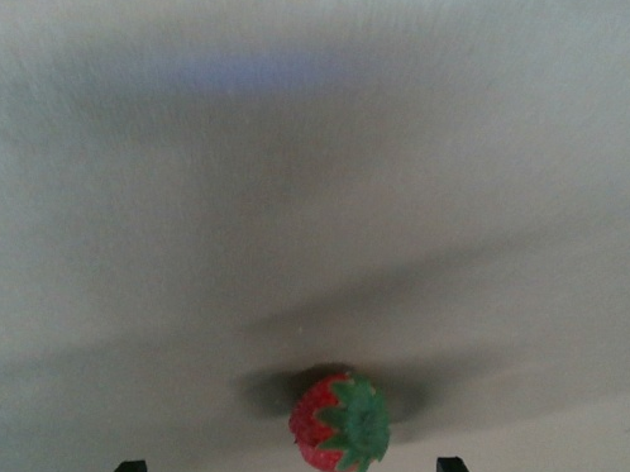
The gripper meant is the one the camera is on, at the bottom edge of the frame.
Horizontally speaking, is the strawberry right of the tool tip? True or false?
true

